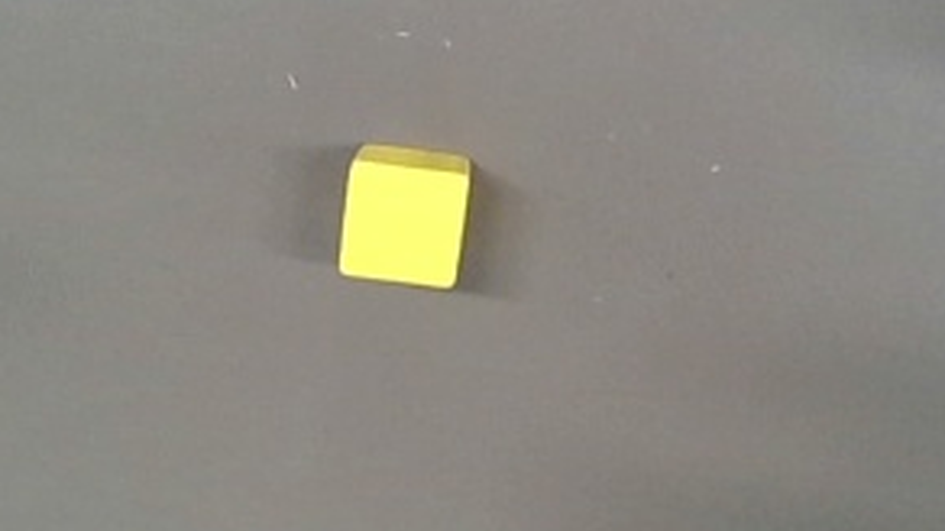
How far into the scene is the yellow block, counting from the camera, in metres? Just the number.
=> 0.525
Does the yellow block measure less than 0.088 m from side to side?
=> Yep
